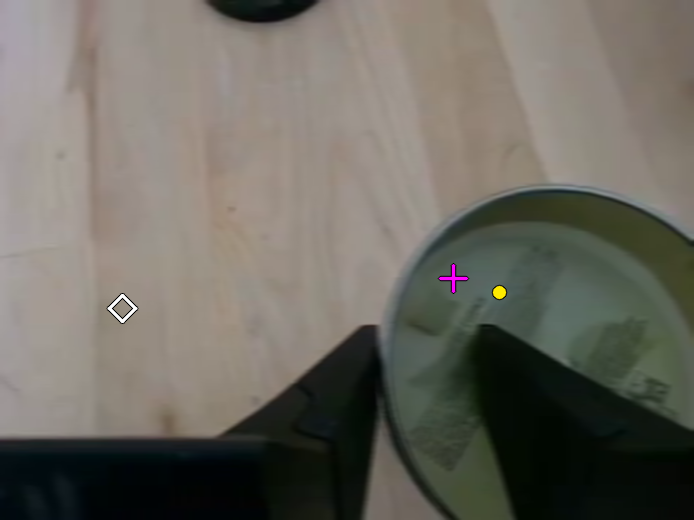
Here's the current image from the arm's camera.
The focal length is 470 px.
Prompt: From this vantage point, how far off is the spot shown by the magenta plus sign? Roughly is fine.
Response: 0.11 m

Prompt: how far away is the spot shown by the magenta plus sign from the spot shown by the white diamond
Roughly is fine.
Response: 0.14 m

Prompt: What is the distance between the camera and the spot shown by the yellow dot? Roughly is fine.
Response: 0.11 m

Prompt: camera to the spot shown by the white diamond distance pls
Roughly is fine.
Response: 0.18 m

